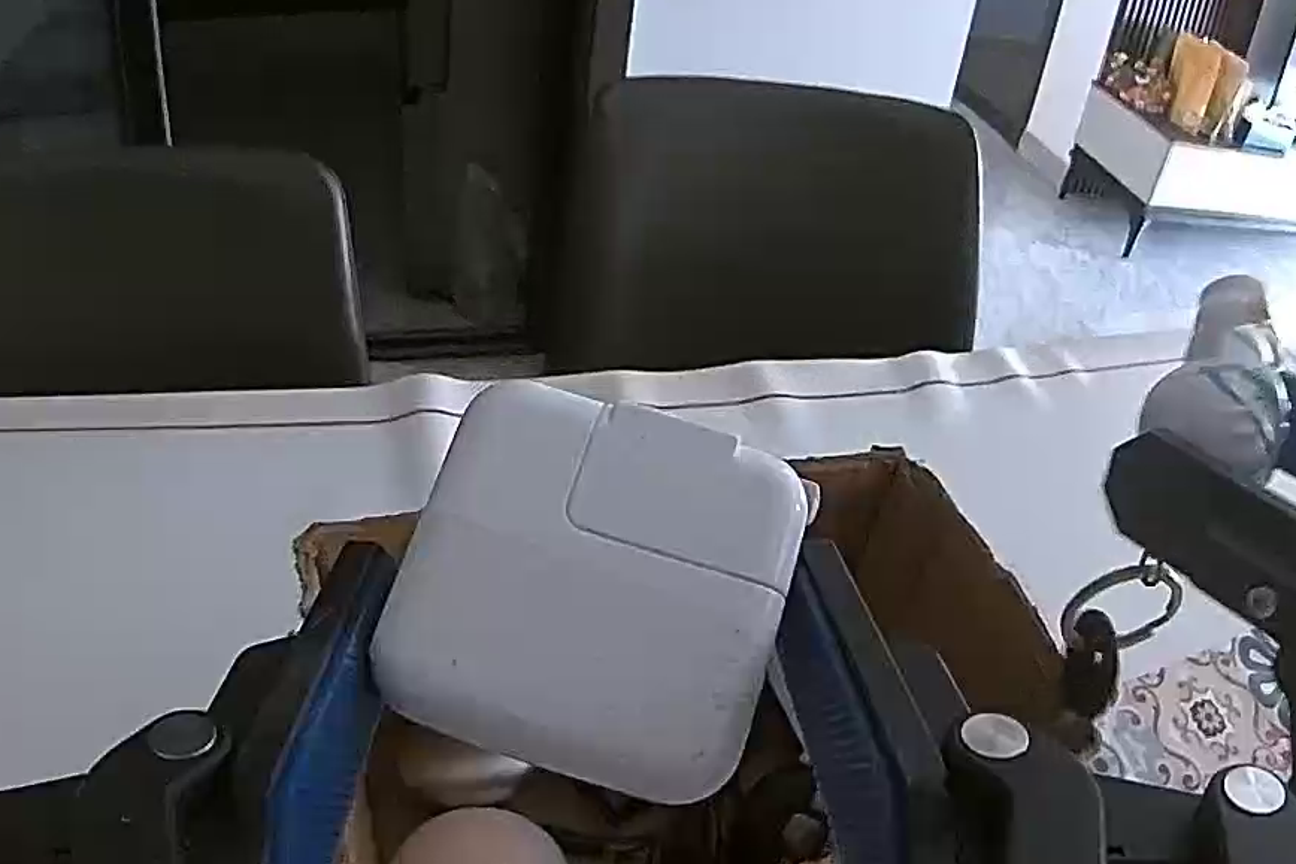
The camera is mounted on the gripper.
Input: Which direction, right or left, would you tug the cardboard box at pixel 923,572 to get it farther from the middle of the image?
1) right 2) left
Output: 1
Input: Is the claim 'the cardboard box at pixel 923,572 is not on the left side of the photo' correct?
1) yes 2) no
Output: 1
